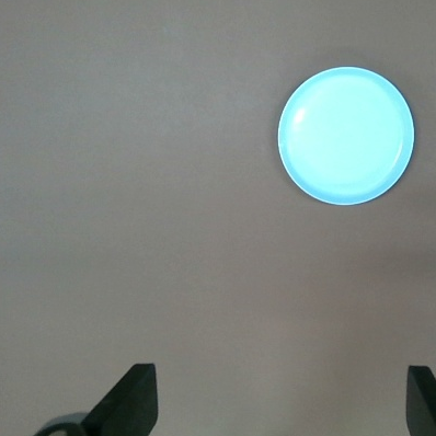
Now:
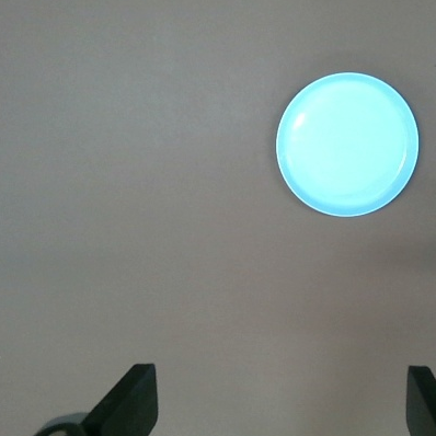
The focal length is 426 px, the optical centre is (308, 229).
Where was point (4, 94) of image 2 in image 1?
[19, 79]
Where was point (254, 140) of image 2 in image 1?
[257, 130]
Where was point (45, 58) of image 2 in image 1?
[59, 46]
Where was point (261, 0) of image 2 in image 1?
out of view
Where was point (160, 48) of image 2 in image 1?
[169, 39]
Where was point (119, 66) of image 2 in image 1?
[130, 55]
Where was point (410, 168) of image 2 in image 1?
[405, 159]
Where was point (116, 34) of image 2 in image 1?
[128, 24]
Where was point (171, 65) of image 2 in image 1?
[179, 55]
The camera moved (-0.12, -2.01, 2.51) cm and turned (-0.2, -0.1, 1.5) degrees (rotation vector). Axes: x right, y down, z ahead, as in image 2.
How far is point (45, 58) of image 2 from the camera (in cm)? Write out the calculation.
In image 1: (59, 46)
Lens distortion: small
Corrected for the turn = (59, 46) rotated by (0.2, 0.1, -1.5) degrees = (55, 51)
Parallax in x = 55 - 45 = 10 px
Pixels from centre = 55 - 308 = -253 px
Depth = (focal length * move right - pixels from centre * move ahead) / parallax = (426 * (-0.12) - (-253) * 2.51) / 10 = (-51.12 - (-635.03)) / 10 = 583.91 / 10 = 58.4 cm
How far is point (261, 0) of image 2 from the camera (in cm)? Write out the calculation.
In image 1: out of view, so can't triangulate
Depth: about 54.3 cm
